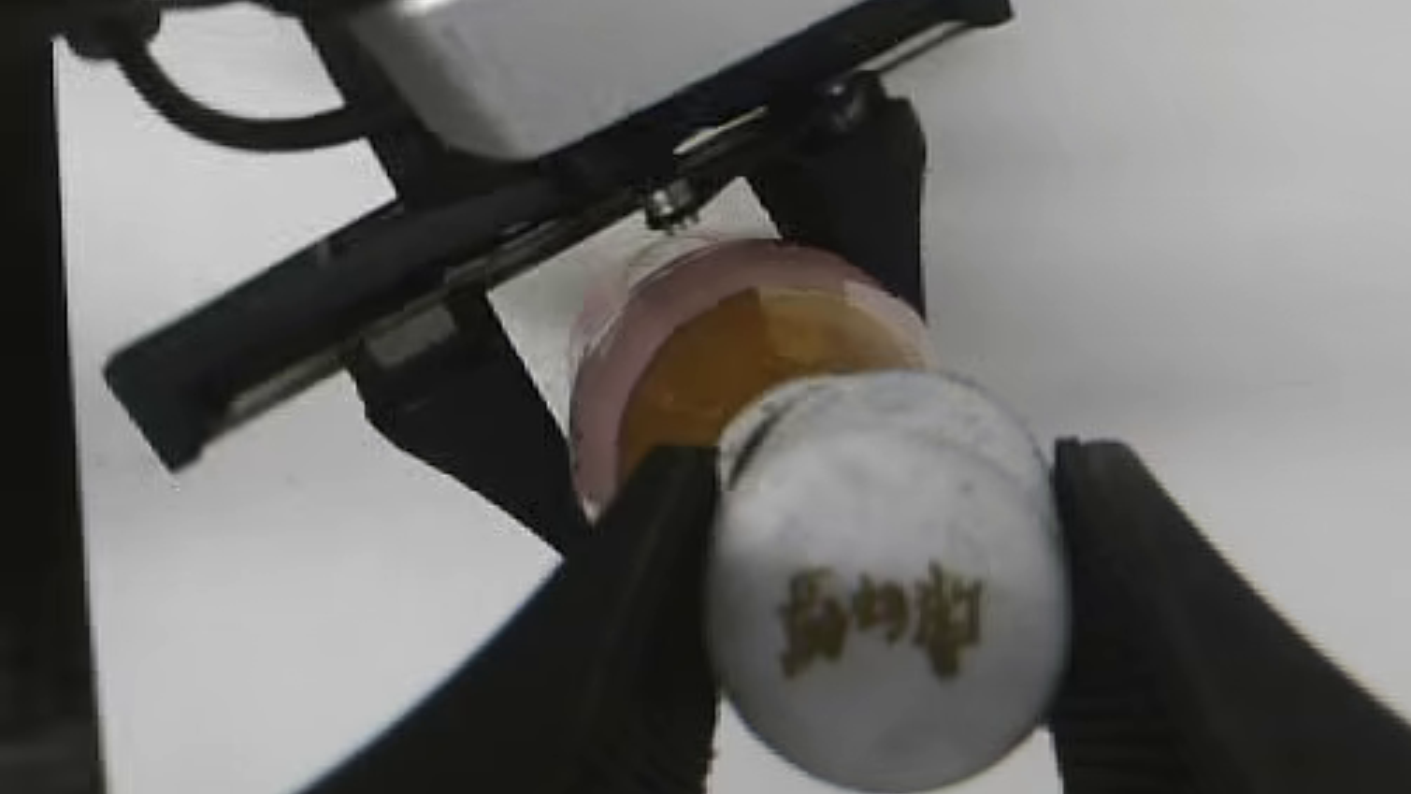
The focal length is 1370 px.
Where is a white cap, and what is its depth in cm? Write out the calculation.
Position in the image: (890, 615)
Endpoints: (889, 371), (889, 792)
Size in the image = 792 - 371 = 421 px
Physical size ≈ 3.0 cm
Distance = focal length * physical size / size in the image = 1370 * 3.0 / 421 = 9.8 cm
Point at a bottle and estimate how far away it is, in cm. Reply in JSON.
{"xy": [736, 349], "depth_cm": 18.8}
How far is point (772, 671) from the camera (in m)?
0.10
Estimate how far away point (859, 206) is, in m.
0.23
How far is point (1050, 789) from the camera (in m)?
0.39
